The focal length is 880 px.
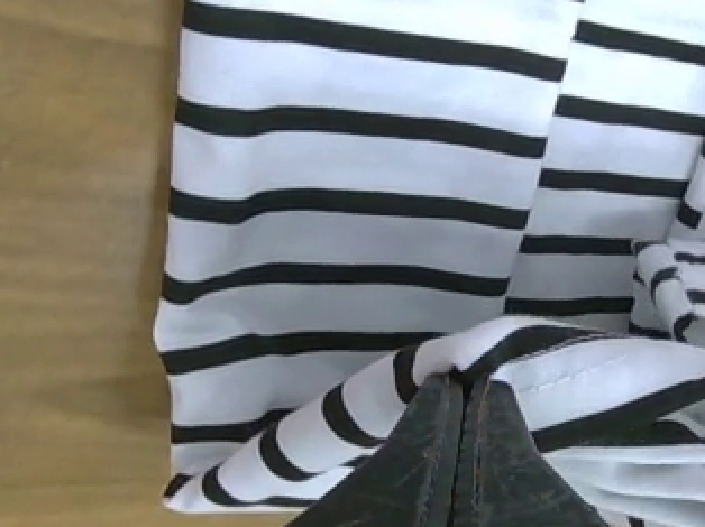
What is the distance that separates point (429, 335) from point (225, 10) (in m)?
0.092

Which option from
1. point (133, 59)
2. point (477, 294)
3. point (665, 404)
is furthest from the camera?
point (477, 294)

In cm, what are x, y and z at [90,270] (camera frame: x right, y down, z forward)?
(-5.3, 0.2, 19.2)

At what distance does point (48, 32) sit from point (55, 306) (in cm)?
5.6

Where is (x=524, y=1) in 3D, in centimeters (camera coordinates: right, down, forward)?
(3.8, -5.7, 19.0)

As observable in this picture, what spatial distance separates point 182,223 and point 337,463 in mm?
58

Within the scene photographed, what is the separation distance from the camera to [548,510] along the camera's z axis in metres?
0.085

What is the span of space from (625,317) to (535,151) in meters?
0.065

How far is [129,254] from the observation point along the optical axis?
0.194 metres

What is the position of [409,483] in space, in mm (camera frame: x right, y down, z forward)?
(6, 24, 95)

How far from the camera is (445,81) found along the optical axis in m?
0.193

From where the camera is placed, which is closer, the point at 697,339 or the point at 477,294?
the point at 697,339

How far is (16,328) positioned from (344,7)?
0.308 feet

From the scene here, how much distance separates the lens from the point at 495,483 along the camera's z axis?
0.304 ft

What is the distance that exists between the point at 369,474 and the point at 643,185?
0.154 m

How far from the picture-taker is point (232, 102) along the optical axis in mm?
179

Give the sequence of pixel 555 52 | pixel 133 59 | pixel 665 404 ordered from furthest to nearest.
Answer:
pixel 555 52
pixel 133 59
pixel 665 404

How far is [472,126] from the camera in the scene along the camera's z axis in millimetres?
199

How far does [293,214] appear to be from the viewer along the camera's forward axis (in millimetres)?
195

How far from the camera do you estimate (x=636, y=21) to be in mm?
204

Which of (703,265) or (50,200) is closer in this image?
(50,200)

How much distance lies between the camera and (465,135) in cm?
20.0
